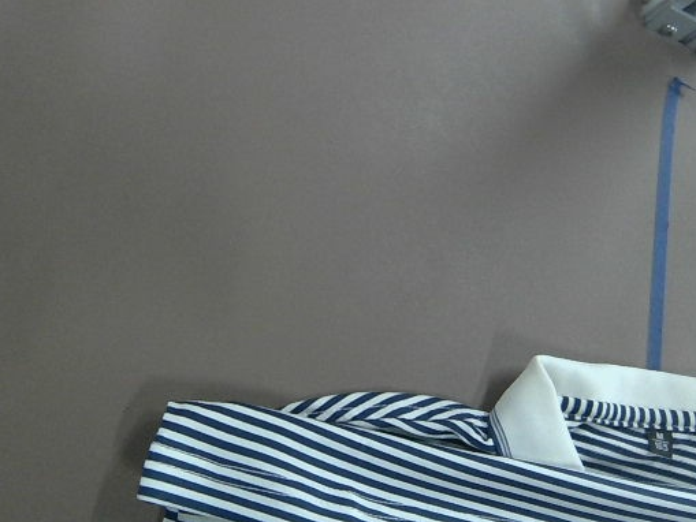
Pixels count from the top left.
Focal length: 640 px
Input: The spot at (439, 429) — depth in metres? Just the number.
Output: 0.297
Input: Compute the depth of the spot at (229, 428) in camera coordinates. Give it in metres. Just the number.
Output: 0.259
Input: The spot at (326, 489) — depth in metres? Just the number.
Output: 0.266
